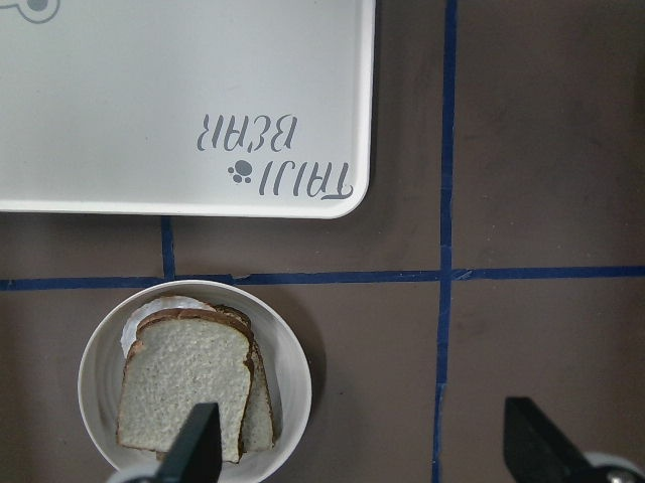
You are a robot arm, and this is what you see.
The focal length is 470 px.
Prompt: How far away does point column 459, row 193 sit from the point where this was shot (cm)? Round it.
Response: about 43 cm

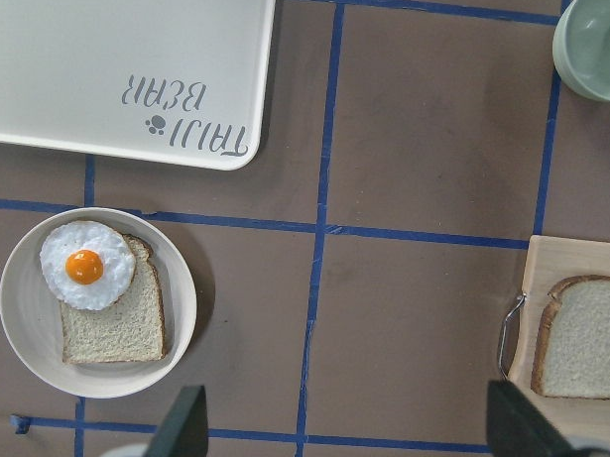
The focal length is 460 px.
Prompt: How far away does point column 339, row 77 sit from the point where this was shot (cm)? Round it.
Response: about 47 cm

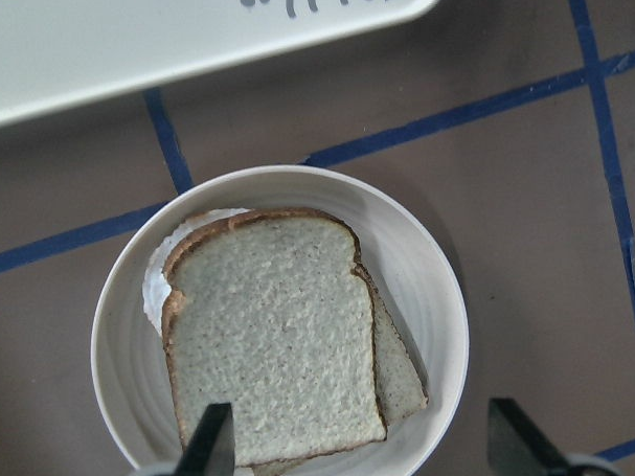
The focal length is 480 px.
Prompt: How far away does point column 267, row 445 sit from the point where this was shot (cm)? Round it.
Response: about 25 cm

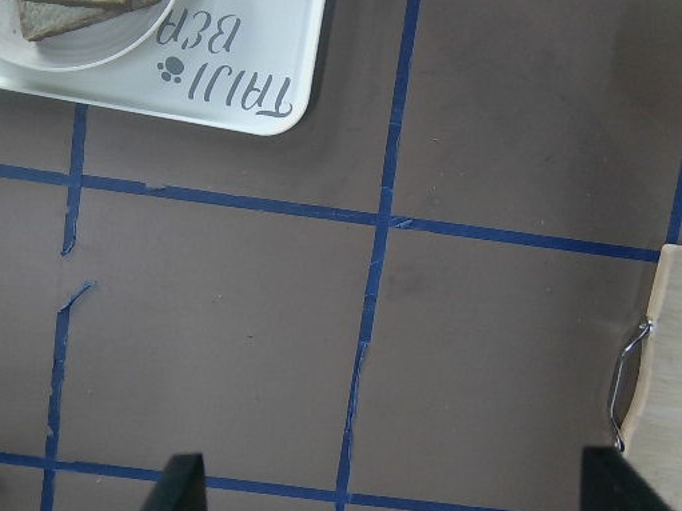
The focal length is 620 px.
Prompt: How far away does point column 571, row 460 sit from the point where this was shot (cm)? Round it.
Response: about 53 cm

